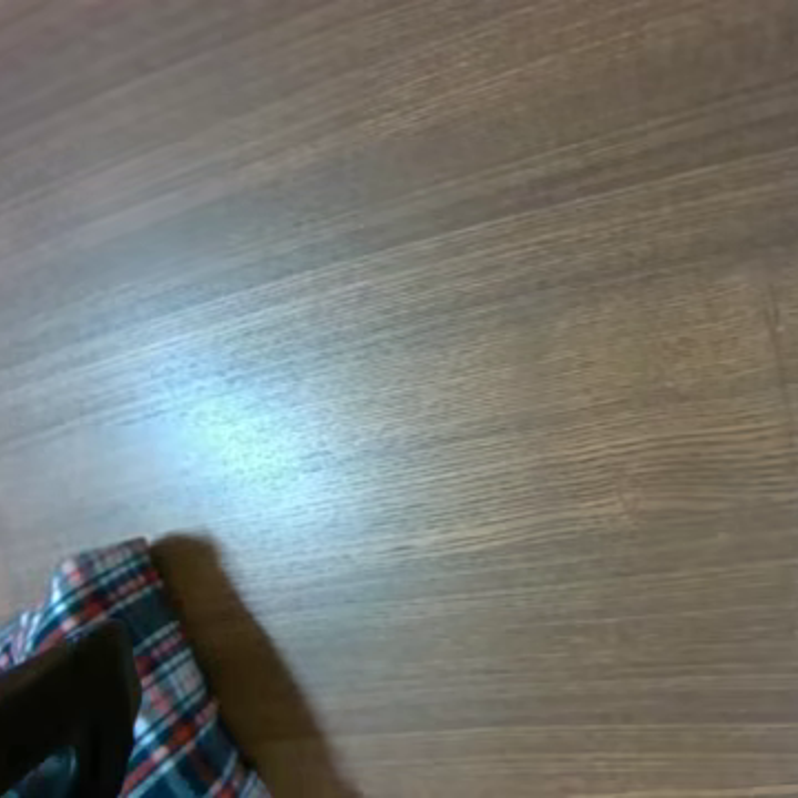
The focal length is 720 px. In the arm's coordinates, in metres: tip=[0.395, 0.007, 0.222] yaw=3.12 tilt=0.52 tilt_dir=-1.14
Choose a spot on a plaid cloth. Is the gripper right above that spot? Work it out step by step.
Plaid cloth: at (187, 763)
Going straight down, the gripper lands at: (629, 493)
Error right in the picture ≈ -0.207 m
Error up in the picture ≈ -0.133 m
Picture right, in the arm's axes = (cos(yaw), sin(yaw)) = (cos(3.12), sin(3.12)) = (-1.000, 0.022)
Picture up, in the arm's axes = (-sin(yaw), cos(yaw)) = (-0.022, -1.000)
Move = error right * picture right + error up * picture up = -0.207 * (-1.000, 0.022) + (-0.133) * (-0.022, -1.000) = (0.210, 0.128) m
New position = tip + move = (0.395, 0.007) + (0.210, 0.128) = (0.605, 0.135) m
Distance to move = sqrt(0.210^2 + 0.128^2) = 0.246 m
Lined up (within 0.02 m)? 0.246 >= 0.02, so no
